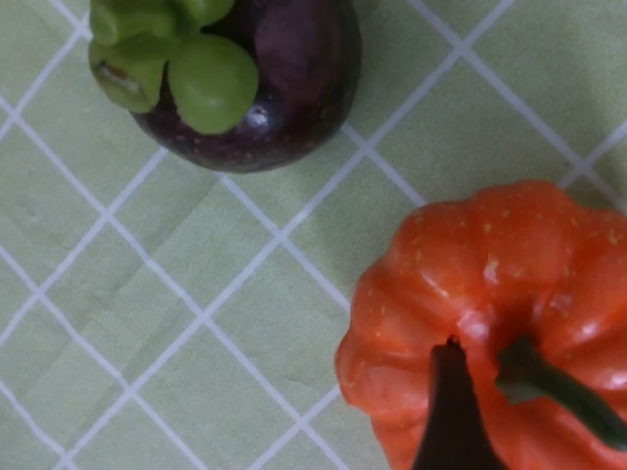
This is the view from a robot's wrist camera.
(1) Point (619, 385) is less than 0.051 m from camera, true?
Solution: nope
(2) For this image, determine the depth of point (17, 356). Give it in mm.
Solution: The depth is 221 mm.
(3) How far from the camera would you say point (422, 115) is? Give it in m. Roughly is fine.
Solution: Looks like 0.17 m.
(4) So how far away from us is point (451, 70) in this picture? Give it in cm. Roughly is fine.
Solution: About 17 cm.
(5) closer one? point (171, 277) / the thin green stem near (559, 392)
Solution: Closer: the thin green stem near (559, 392)
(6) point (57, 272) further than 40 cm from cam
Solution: nope
